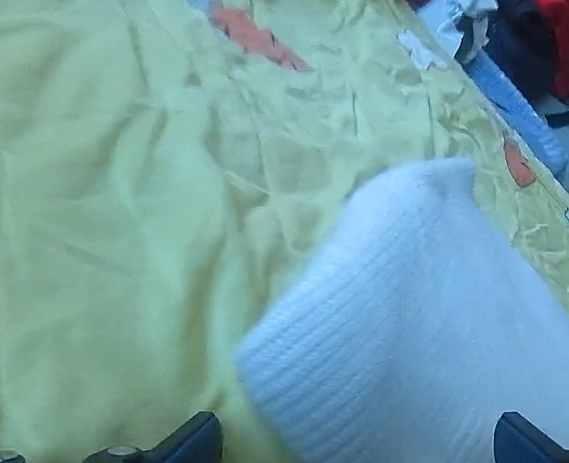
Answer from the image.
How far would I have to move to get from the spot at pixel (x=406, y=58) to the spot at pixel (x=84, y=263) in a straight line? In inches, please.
Around 14.6 inches
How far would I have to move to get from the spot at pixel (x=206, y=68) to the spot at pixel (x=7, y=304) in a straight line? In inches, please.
Around 6.6 inches
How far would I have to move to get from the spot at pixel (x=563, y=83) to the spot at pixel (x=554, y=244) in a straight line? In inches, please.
Around 54.8 inches
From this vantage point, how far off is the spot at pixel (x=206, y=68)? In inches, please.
Around 10.3 inches
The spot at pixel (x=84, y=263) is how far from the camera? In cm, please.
Around 15.5 centimeters
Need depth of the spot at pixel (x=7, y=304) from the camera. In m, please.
Around 0.131 meters
